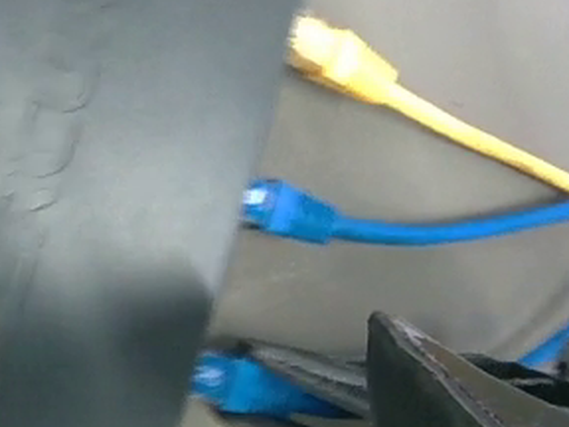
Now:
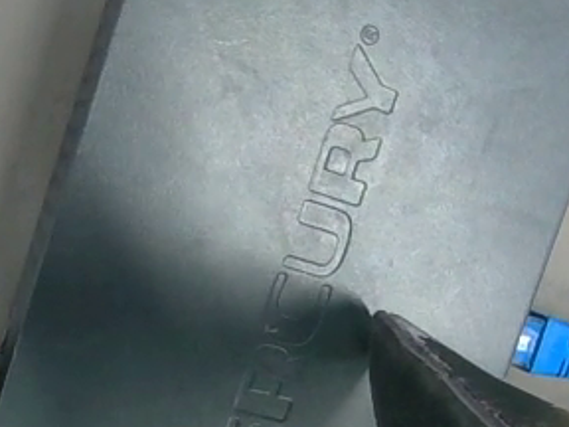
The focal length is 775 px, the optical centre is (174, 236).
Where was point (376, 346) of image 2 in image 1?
on the gripper
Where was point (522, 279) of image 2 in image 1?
[248, 130]
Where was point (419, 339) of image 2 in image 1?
on the gripper
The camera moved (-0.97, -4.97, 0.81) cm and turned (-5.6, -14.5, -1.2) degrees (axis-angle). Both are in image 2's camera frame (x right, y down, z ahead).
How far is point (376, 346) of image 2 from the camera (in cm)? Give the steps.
Same point in image 1: it moves with the camera, so can't triangulate
Depth ≈ 14.2 cm
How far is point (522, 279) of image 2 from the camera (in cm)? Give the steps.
Same point in image 1: (248, 130)
Lens distortion: small
Corrected for the turn = (248, 130) rotated by (5.6, 14.5, 1.2) degrees = (462, 46)
Shift in y = 46 − 279 = -233 px
Pixels from centre = 46 − 236 = -190 px
Depth = (focal length × move down − pixels from centre × move ahead) / shift = (775 × (-4.97) − (-190) × 0.81) / (-233) = (-3851.75 − (-153.9)) / (-233) = -3697.85 / (-233) = 15.9 cm
